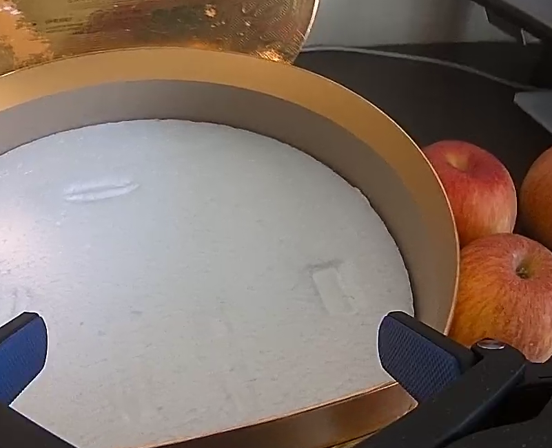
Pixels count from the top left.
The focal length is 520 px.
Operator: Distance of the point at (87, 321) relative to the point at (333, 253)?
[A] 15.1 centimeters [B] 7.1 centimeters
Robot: A
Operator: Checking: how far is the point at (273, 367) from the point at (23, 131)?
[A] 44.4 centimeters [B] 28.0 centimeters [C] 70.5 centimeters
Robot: B
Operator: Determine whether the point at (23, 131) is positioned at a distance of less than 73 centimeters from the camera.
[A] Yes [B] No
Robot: A
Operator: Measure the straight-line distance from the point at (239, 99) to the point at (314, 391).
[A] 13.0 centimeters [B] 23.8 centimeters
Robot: B
